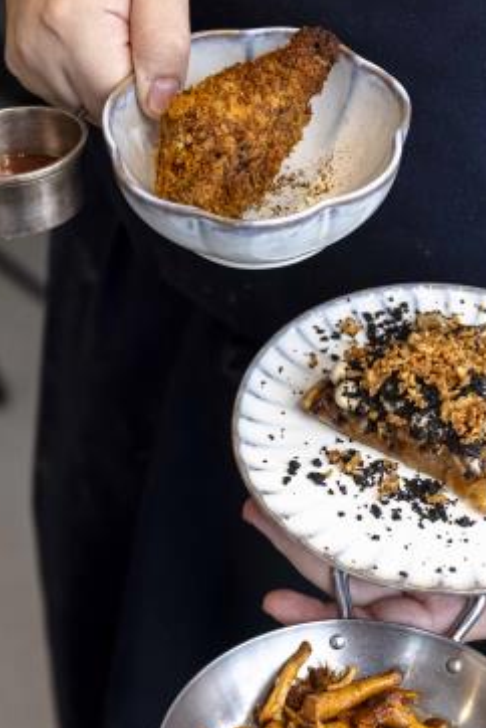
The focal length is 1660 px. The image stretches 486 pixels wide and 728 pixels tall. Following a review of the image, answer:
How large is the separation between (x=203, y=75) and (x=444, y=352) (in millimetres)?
203

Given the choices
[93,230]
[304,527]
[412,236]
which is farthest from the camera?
[93,230]

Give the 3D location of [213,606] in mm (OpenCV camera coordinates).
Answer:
(-23, 189, 1284)

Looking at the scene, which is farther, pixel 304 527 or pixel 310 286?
pixel 310 286

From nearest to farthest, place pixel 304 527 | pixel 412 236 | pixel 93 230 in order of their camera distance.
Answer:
pixel 304 527, pixel 412 236, pixel 93 230

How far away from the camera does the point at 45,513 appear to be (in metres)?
1.42

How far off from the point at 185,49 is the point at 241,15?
115 millimetres

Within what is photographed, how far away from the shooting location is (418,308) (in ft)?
3.12

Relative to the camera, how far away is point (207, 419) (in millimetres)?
1188

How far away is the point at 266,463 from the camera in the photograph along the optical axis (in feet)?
2.86

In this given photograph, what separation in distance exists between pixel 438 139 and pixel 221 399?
286mm

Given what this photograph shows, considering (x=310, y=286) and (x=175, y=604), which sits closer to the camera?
(x=310, y=286)

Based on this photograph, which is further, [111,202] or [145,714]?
[145,714]

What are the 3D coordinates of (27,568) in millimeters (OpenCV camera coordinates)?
(-266, 250, 2026)

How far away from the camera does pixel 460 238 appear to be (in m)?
0.98

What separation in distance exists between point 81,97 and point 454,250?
24 cm

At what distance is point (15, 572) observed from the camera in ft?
6.63

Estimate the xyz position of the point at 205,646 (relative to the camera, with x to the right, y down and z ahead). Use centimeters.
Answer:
(-3, 22, 130)

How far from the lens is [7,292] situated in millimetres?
2410

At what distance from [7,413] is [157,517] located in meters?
1.02

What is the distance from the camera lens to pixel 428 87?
3.11 feet

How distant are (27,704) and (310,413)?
3.40 feet

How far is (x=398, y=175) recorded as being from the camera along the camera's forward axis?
38.1 inches
